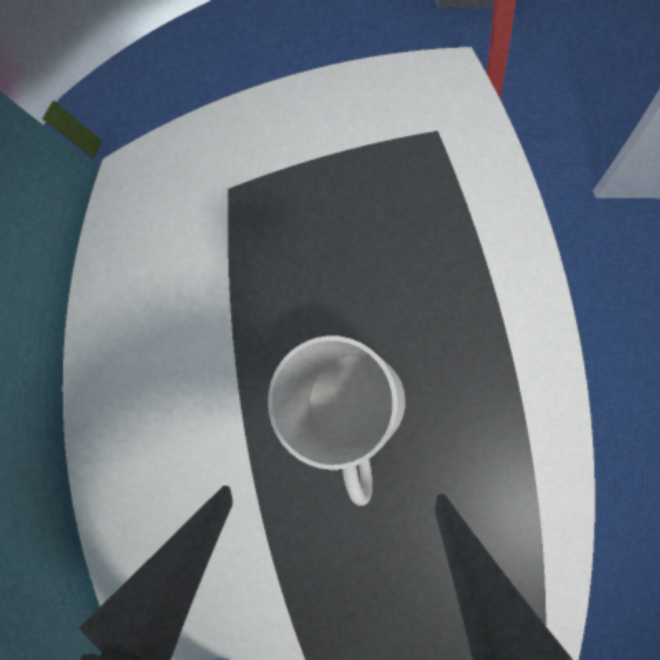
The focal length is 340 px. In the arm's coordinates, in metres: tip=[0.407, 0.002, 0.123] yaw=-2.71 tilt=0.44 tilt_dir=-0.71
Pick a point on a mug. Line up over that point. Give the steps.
Mug: pixel (336, 407)
Spot straight below the gripper: (379, 450)
Offset right in the picture ≈ -0.039 m
Offset up in the picture ≈ 0.037 m
Picture right, in the arm's axes = (cos(yaw), sin(yaw)) = (cos(-2.71), sin(-2.71)) = (-0.908, -0.418)
Picture up, in the arm's axes = (-sin(yaw), cos(yaw)) = (0.418, -0.908)
Move = offset right × picture right + offset up × picture up = -0.039 × (-0.908, -0.418) + 0.037 × (0.418, -0.908) = (0.051, -0.017) m
Goal = tip + move = (0.407, 0.002) + (0.051, -0.017) = (0.458, -0.015) m
Distance to move = √(0.051² + (-0.017)²) = 0.054 m
Lined up already (within 0.02 m)? 0.054 ≥ 0.02, so no
